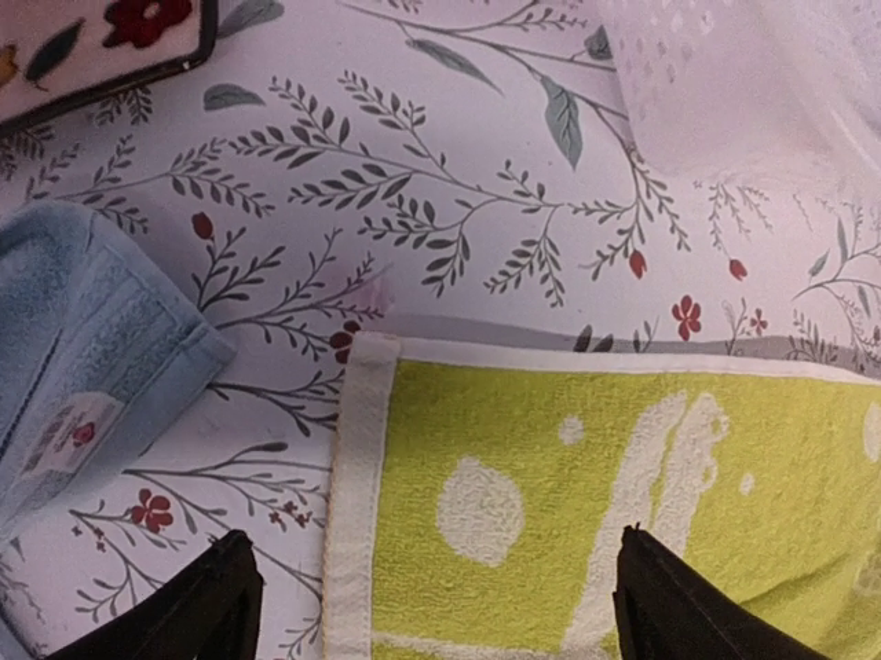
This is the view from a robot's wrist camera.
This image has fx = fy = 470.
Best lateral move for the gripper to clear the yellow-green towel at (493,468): left.
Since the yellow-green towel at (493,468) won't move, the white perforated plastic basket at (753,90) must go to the left in the image to meet it.
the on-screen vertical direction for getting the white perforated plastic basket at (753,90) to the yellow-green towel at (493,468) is down
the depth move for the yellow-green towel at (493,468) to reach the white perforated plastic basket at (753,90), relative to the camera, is closer
